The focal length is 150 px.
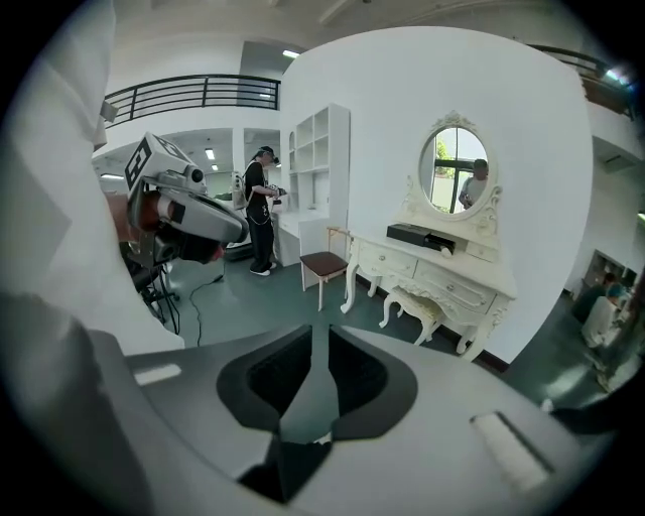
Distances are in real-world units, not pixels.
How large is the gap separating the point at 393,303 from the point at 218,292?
1.980m

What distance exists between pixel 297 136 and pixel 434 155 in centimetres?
160.5

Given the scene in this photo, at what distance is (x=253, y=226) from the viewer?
65.77 inches

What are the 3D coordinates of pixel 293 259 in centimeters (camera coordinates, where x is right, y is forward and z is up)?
(-42.5, 219.2, -5.0)

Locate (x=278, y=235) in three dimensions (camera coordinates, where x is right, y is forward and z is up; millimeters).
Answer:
(-591, 1977, 278)

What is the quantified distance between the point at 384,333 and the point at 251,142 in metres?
4.449

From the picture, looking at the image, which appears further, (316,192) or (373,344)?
(316,192)

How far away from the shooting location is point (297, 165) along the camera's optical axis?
1.822 metres

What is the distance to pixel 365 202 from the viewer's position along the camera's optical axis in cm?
143.9

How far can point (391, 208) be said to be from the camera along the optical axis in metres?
1.206

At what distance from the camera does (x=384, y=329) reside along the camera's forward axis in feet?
3.851

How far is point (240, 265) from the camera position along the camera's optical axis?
2201 mm

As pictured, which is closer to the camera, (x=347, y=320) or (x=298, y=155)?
(x=347, y=320)

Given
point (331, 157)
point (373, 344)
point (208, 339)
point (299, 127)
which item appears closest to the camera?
point (373, 344)

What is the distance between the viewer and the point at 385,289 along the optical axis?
1466mm

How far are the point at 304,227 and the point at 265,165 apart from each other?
108.4 cm

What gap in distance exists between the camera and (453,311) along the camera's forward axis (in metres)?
0.586

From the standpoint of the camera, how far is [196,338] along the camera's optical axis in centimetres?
101.1

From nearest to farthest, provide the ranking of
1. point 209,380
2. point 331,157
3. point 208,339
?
1. point 209,380
2. point 208,339
3. point 331,157

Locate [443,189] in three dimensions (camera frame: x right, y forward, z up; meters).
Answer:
(0.841, 0.843, 0.460)

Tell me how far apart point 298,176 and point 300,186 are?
5.45 inches

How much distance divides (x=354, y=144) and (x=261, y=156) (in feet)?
3.673
